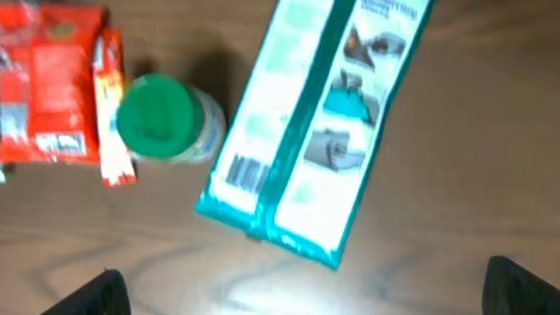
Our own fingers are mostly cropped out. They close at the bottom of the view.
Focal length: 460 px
The Euclidean distance from the gripper fingertips to the green lid at (161, 108) is 11.1 inches.
